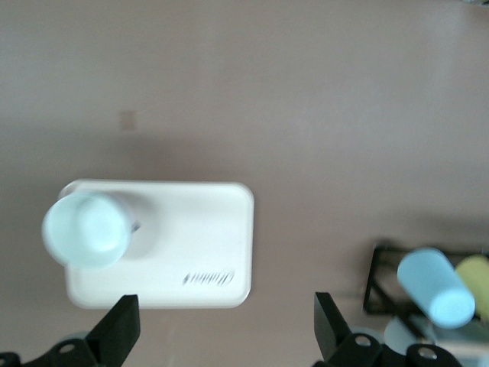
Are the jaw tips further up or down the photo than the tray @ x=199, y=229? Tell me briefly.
The jaw tips are further down in the photo.

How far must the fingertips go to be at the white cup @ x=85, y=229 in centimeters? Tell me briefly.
approx 39.1 centimetres

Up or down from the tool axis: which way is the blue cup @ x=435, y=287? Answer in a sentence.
Move the gripper down.

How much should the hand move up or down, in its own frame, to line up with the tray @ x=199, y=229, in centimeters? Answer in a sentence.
It's 4.0 centimetres down in the gripper's frame.

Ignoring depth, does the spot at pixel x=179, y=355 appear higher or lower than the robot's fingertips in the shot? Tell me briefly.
The spot at pixel x=179, y=355 is lower in the shot.

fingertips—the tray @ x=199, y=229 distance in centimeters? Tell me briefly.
Estimated at 34.3 centimetres.

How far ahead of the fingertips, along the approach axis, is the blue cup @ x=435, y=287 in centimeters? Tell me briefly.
Close to 21.9 centimetres.

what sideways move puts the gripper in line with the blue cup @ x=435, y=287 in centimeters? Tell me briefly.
26.1 centimetres right, approximately.

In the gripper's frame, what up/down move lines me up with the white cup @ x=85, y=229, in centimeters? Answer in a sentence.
It's 3.3 centimetres down in the gripper's frame.

